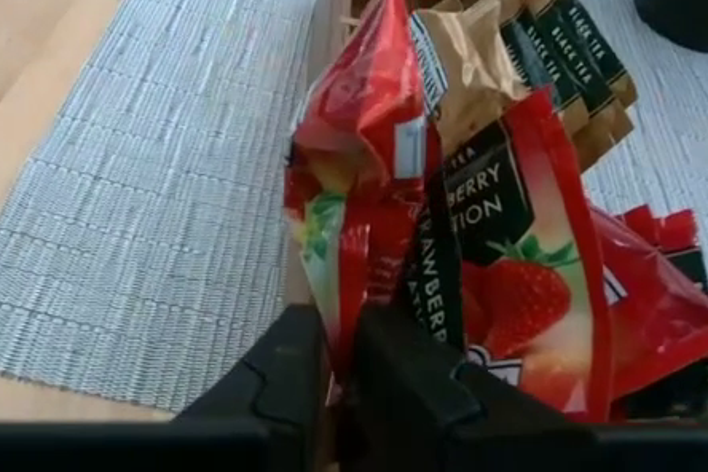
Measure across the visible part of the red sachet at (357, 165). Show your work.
Physical size ≈ 2.8 cm
Edges: (290, 146), (423, 184)
Size in the image = √((423 − 290)² + (184 − 146)²) = 138 px
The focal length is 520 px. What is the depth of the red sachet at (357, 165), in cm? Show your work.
Depth = focal length × physical size / size in the image = 520 × 2.8 / 138 = 10.6 cm
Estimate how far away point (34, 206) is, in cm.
18.2
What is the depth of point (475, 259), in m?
0.12
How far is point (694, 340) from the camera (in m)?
0.11
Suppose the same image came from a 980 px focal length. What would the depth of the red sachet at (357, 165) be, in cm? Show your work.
Depth = focal length × physical size / size in the image = 980 × 2.8 / 138 = 19.9 cm
